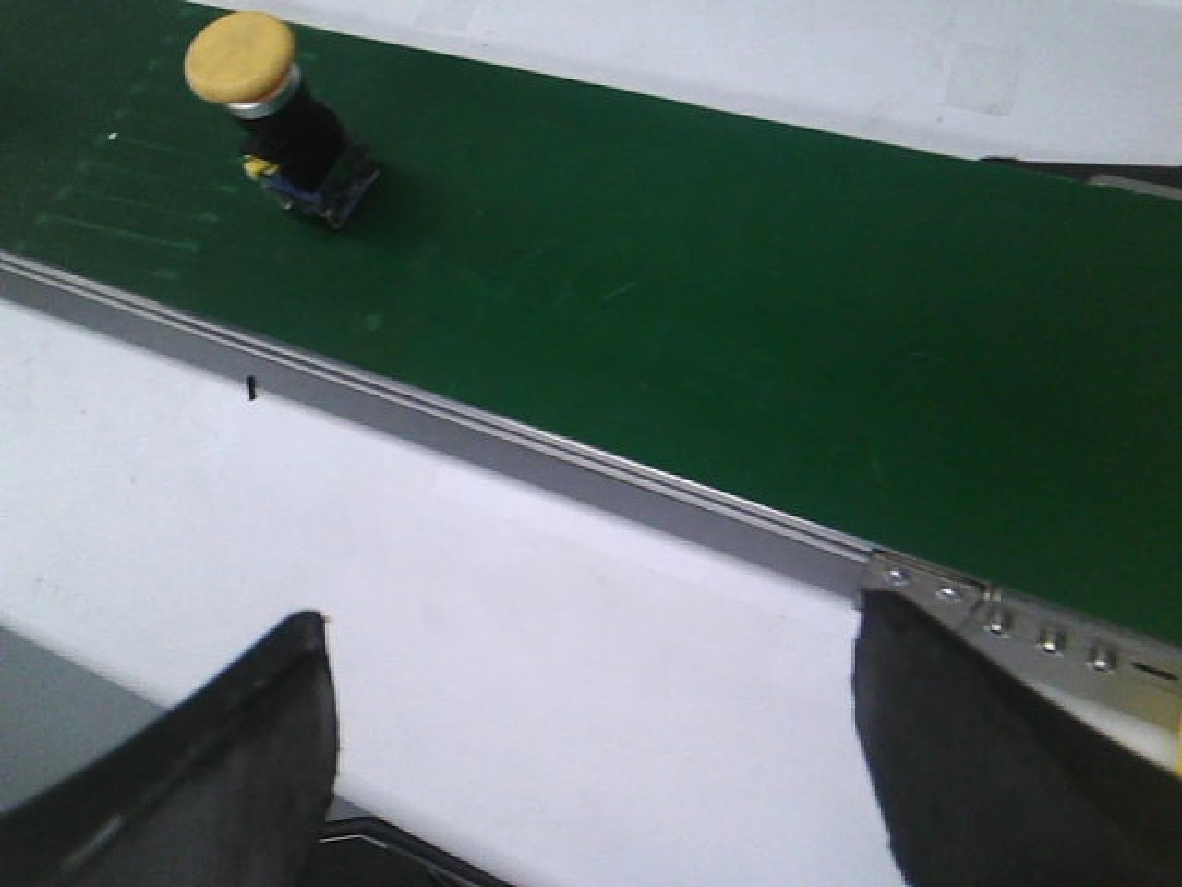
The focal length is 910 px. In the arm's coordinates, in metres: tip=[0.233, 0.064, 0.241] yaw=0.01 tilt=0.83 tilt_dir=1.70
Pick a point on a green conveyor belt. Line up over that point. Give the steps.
Green conveyor belt: at (916, 352)
Going straight down, the gripper lands at: (698, 803)
Error right in the image ≈ 0.084 m
Error up in the image ≈ 0.129 m
Image right, in the arm's axes = (cos(yaw), sin(yaw)) = (cos(0.01), sin(0.01)) = (1.000, 0.010)
Image up, in the arm's axes = (-sin(yaw), cos(yaw)) = (-0.010, 1.000)
Move = error right * image right + error up * image up = 0.084 * (1.000, 0.010) + 0.129 * (-0.010, 1.000) = (0.083, 0.130) m
New position = tip + move = (0.233, 0.064) + (0.083, 0.130) = (0.316, 0.194) m
Length of the move = sqrt(0.083^2 + 0.130^2) = 0.154 m
Already lined up (within 0.02 m)? 0.154 >= 0.02, so no
